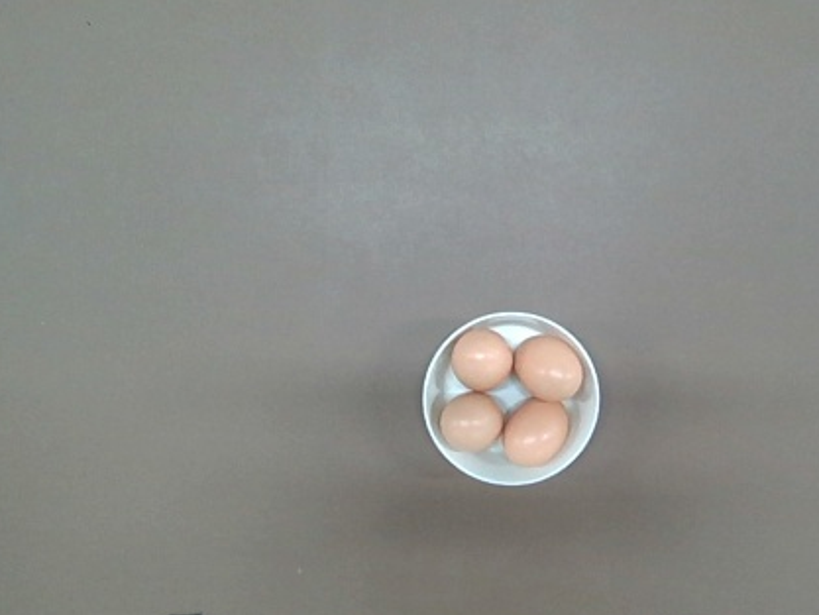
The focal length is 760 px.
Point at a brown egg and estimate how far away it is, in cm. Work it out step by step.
Pixel: (535, 431)
Endpoints: (536, 399), (536, 464)
Size in the image = 464 - 399 = 65 px
Actual size ≈ 4.4 cm
Distance = focal length * actual size / size in the image = 760 * 4.4 / 65 = 51.4 cm
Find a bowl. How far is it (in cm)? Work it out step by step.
Pixel: (491, 466)
Endpoints: (423, 399), (598, 399)
Size in the image = 598 - 423 = 175 px
Actual size ≈ 12.1 cm
Distance = focal length * actual size / size in the image = 760 * 12.1 / 175 = 52.5 cm
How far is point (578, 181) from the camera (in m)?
0.54
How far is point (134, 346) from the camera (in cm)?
55.4
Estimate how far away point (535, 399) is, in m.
0.53
